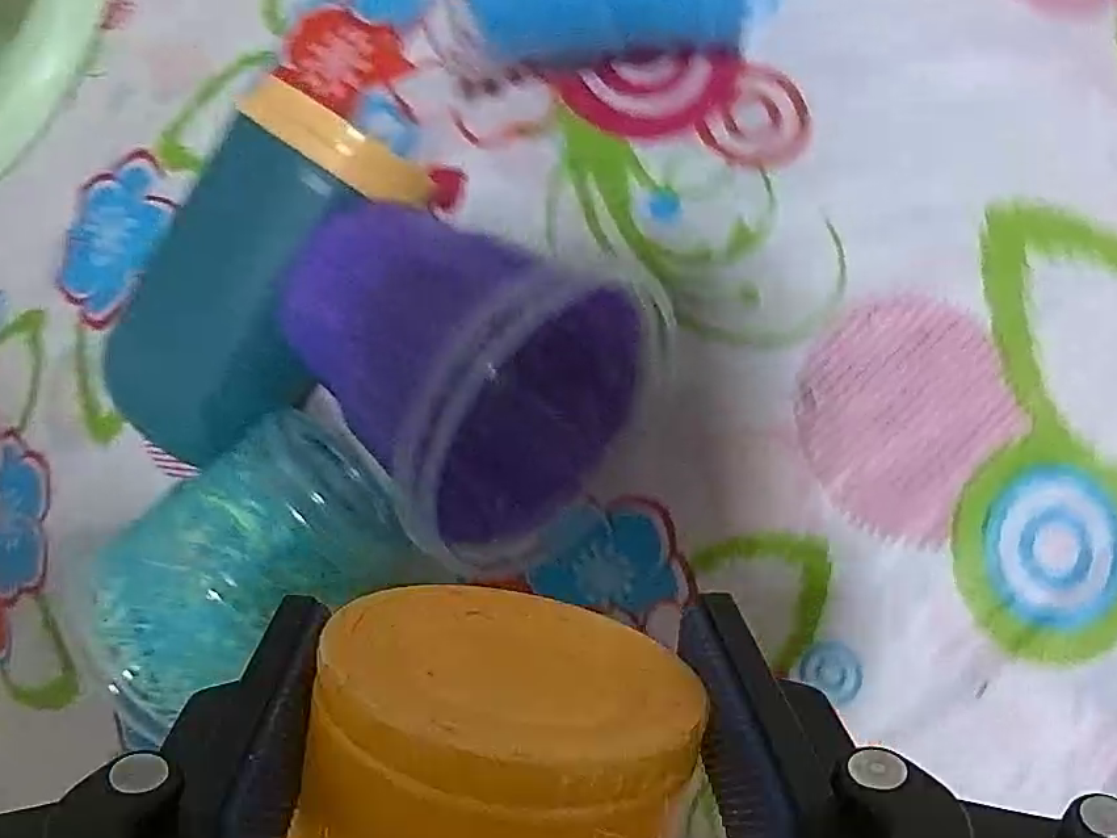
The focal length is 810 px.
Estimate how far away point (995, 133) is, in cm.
17.6
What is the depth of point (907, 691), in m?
0.168
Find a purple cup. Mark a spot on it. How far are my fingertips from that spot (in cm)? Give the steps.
Where the fingertips would meet: at (512, 632), depth ≈ 12.9 cm
Purple cup: at (479, 368), depth ≈ 14.6 cm
Forward = object depth - fingertip depth = 14.6 - 12.9 = 1.7 cm
Right of the fingertips ≈ -0.6 cm
Down from the fingertips ≈ -4.4 cm
Distance = √(forward² + right² + down²) = √(1.7² + (-0.6)² + (-4.4)²) = 4.8 cm
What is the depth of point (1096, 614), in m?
0.150
